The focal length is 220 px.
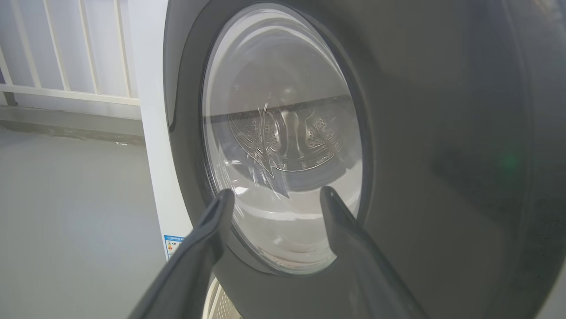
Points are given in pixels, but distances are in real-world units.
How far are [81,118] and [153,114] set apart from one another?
1122 mm

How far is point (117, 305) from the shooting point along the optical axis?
495 mm

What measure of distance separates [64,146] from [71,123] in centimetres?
12.6

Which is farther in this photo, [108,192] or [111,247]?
[108,192]

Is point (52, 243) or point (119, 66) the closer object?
point (52, 243)

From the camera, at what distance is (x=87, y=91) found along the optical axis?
3.484 ft

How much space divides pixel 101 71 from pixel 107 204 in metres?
0.672

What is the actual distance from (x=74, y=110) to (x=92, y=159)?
0.385 meters

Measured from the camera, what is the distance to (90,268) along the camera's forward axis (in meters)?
0.565

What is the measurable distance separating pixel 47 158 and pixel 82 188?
0.344 metres

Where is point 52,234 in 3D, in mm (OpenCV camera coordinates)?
(-706, 244, 636)

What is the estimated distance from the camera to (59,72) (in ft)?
3.300

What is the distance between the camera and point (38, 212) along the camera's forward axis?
69.8 cm

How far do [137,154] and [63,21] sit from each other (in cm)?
67.5

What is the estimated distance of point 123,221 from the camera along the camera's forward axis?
2.398 ft

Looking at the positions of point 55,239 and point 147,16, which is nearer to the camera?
point 147,16

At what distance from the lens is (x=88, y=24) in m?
0.924

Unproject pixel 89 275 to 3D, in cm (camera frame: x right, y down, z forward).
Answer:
(-50.4, 31.7, 54.8)

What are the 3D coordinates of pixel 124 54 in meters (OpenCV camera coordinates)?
(-0.735, -0.470, 0.992)

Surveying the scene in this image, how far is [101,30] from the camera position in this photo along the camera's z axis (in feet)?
3.081

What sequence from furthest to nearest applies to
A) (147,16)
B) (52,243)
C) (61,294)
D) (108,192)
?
1. (108,192)
2. (52,243)
3. (61,294)
4. (147,16)

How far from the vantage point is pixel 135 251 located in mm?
632

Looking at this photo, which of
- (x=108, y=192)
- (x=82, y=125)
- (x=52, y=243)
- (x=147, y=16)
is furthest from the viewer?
(x=82, y=125)
